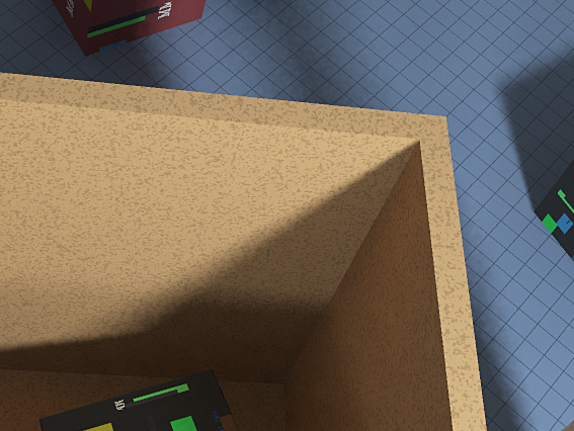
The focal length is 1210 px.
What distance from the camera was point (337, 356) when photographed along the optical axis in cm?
50.2

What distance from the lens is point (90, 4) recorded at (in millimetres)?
642

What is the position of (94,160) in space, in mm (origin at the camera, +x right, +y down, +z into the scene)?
(-67, -19, 421)

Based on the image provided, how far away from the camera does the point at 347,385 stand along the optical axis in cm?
48.3

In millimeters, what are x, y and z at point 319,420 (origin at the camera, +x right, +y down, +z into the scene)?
(14, 89, 523)

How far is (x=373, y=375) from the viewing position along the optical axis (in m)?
0.45

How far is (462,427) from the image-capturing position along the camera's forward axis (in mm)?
365

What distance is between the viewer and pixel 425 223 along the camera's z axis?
0.40 m

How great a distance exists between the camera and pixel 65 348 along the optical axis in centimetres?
55.3

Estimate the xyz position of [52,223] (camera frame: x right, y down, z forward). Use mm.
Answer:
(-89, 3, 456)

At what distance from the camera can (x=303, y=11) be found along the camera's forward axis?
731mm

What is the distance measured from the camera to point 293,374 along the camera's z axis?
1.903 feet
